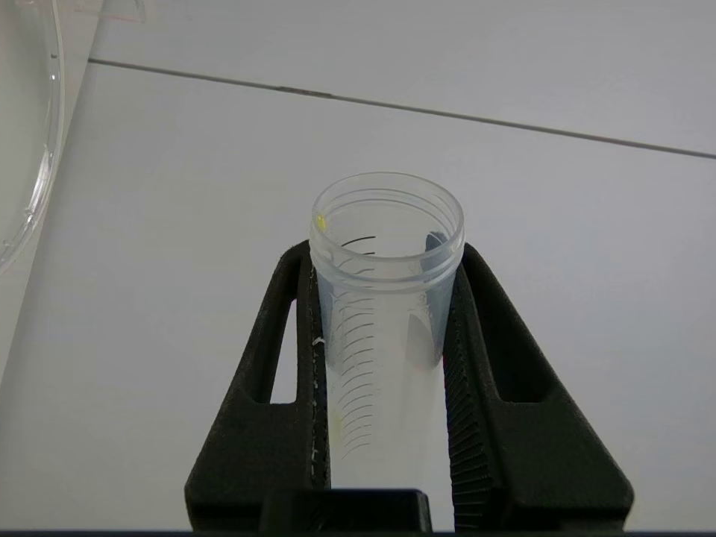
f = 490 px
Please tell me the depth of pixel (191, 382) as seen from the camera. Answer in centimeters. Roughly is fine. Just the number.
33

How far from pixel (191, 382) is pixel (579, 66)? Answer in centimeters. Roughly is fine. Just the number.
44

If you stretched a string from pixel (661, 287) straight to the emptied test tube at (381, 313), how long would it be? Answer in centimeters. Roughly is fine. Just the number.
37

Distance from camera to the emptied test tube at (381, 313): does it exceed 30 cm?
no

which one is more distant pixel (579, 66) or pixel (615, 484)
pixel (579, 66)

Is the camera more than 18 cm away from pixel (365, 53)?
yes

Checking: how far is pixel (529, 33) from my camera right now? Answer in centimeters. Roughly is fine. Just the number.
47

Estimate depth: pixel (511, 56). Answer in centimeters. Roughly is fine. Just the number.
46

